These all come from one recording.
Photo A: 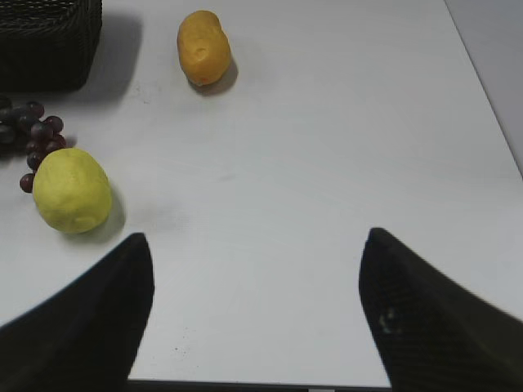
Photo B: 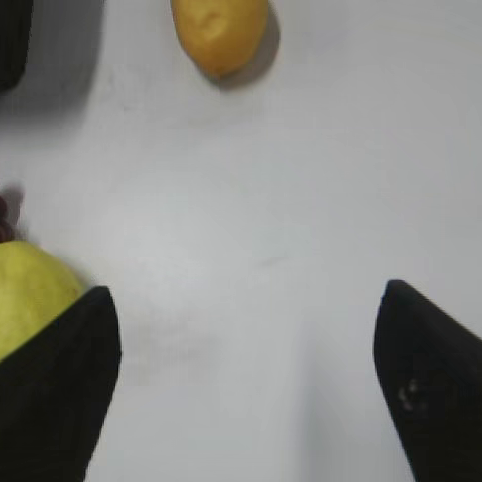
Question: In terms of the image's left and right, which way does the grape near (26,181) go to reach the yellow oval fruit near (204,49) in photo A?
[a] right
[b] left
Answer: a

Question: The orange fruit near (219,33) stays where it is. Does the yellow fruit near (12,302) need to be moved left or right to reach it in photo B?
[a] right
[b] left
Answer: a

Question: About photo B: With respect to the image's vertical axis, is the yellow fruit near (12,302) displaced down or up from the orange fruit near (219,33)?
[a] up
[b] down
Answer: b

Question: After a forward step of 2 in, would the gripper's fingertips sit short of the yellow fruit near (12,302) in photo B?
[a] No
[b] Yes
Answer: b

